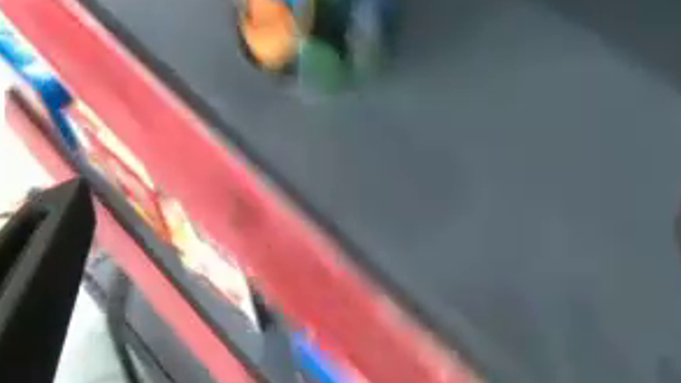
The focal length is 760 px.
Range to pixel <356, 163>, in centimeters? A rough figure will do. Roughly 31 centimeters
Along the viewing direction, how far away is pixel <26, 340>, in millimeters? Roughly 95 millimeters
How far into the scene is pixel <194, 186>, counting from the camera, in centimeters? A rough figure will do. Roughly 33 centimeters
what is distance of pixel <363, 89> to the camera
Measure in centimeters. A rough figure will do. Roughly 34 centimeters
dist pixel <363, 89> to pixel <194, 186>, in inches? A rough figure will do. Roughly 3 inches
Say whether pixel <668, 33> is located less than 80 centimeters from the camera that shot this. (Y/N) Y
